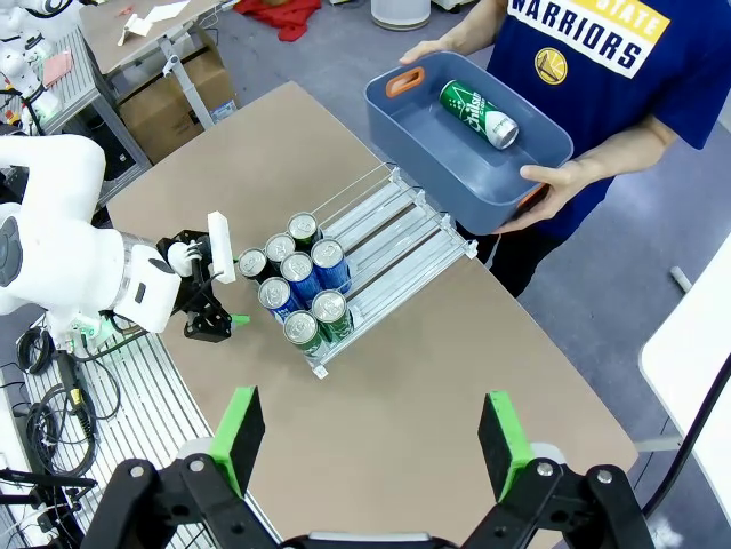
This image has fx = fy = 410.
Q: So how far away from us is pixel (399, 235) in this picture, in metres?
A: Looks like 0.800 metres.
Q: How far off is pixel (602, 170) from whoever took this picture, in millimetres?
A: It's about 531 millimetres away.
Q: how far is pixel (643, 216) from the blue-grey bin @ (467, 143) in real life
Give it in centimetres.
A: It comes to 169.8 centimetres.
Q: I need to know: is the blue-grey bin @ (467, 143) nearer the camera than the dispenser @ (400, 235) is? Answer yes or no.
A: Yes
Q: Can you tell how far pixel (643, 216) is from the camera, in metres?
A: It's 1.775 metres away.
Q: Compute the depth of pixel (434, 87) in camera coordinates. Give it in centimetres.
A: 66.5 centimetres.
